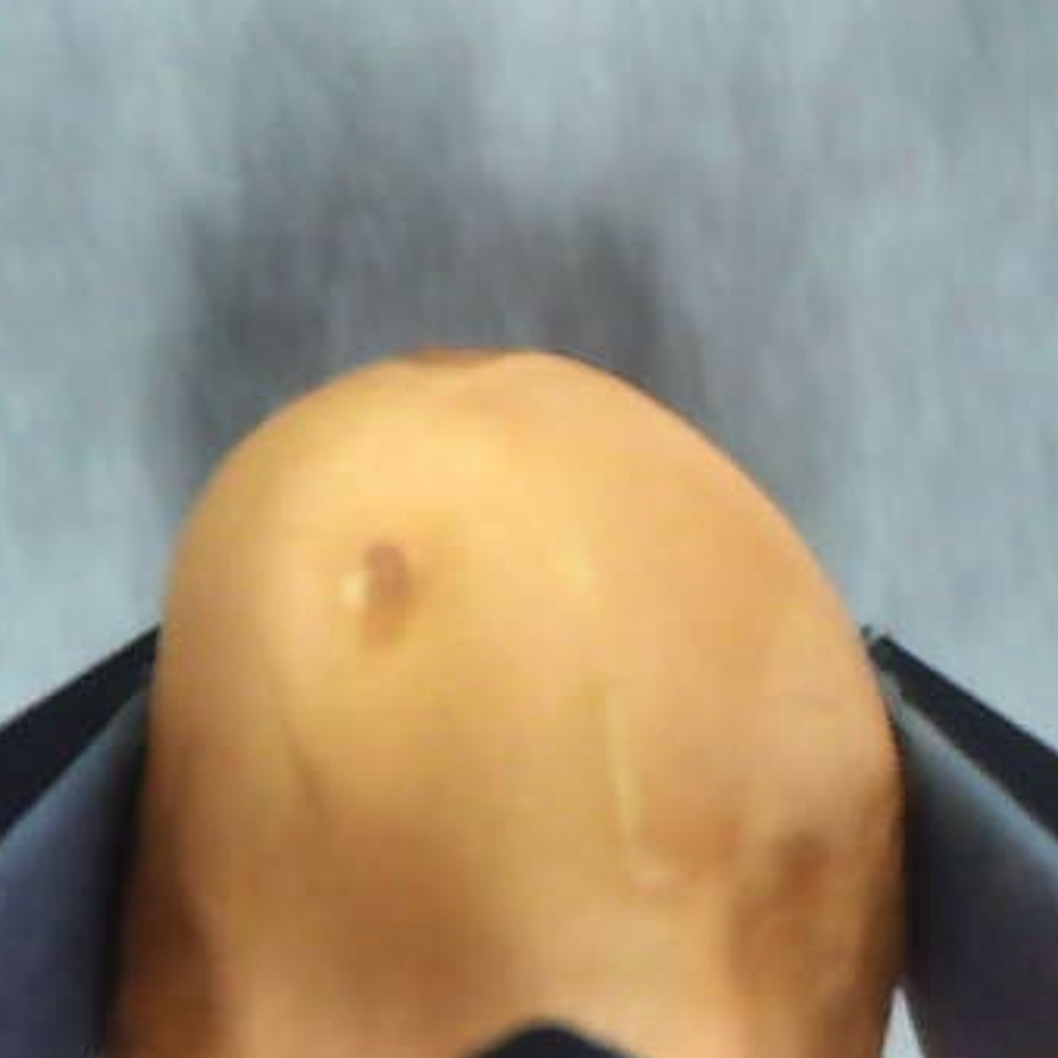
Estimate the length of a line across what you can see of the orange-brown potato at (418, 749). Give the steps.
Real span ≈ 5.4 cm
Edge pixels: (151, 749), (894, 749)
Span in the image = 894 - 151 = 743 px
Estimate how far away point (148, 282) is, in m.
0.149
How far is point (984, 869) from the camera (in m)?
0.101
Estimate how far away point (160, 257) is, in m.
0.148
